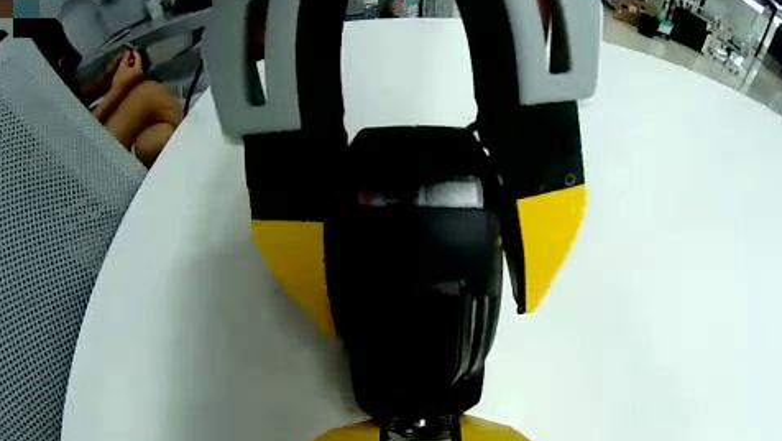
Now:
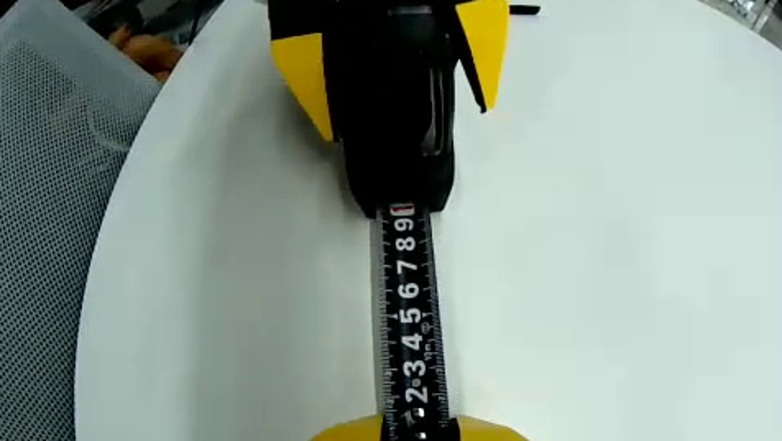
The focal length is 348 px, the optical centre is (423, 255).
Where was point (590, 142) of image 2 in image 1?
[629, 304]
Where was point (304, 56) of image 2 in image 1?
[298, 252]
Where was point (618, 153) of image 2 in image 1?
[656, 313]
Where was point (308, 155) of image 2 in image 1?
[306, 323]
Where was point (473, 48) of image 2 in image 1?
[532, 249]
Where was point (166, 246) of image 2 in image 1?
[148, 403]
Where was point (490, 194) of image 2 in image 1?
[521, 389]
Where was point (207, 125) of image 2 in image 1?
[189, 252]
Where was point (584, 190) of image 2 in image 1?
[620, 369]
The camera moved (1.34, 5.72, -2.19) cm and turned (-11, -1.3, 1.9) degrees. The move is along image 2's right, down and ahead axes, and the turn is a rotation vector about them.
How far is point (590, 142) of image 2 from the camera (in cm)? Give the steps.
In image 1: (629, 304)
Lens distortion: too large to triangulate
Depth ≈ 17.8 cm
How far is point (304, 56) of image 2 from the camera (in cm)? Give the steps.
In image 1: (298, 252)
Lens distortion: too large to triangulate
Depth ≈ 10.9 cm
